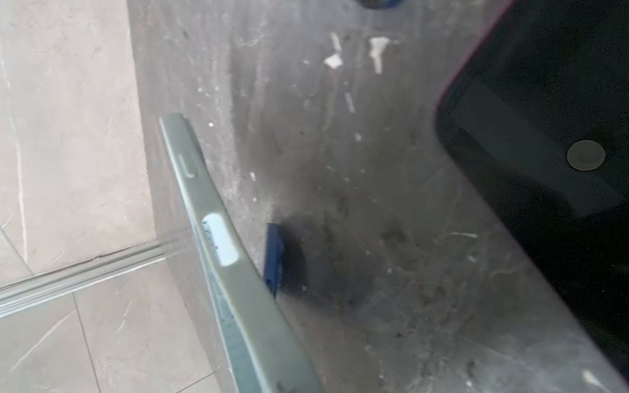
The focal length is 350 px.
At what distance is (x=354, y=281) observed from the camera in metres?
0.170

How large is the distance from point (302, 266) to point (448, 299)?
0.104 metres

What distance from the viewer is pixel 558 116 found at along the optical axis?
78 mm

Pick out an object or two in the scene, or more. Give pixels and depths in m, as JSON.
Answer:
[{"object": "round button", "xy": [586, 156], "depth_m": 0.076}]

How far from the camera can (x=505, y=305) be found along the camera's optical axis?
0.107 meters

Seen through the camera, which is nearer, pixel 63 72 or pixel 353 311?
pixel 353 311

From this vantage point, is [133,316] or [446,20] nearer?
[446,20]

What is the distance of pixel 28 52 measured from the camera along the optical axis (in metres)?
0.401

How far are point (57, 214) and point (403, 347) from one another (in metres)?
0.639

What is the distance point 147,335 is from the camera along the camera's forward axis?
26.31 inches

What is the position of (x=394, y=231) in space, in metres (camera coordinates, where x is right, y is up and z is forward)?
(0.032, -0.014, 0.140)

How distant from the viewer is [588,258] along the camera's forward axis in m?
0.079

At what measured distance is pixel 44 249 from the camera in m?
0.617

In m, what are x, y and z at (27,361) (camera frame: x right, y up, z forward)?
(-0.508, -0.275, 0.589)

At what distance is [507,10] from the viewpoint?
81 mm

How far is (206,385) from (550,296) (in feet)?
2.255

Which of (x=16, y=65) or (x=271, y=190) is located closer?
(x=271, y=190)

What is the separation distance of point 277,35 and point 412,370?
0.159 metres
